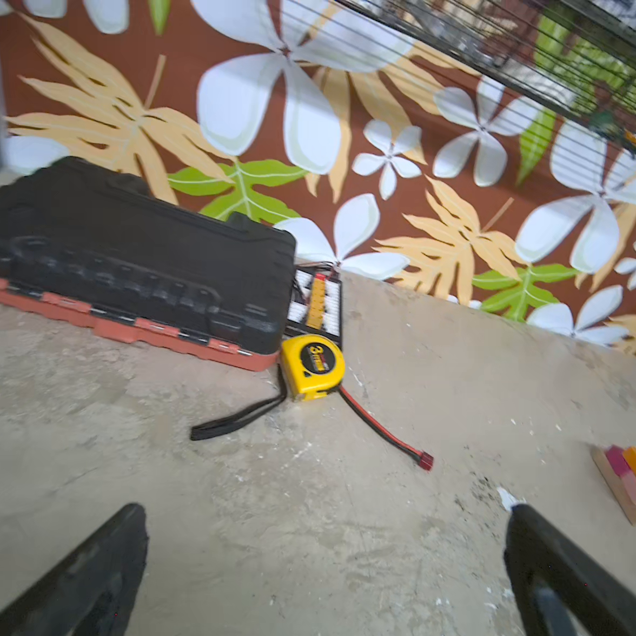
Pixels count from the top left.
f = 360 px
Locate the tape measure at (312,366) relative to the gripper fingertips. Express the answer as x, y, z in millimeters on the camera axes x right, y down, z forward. [-12, -11, 239]
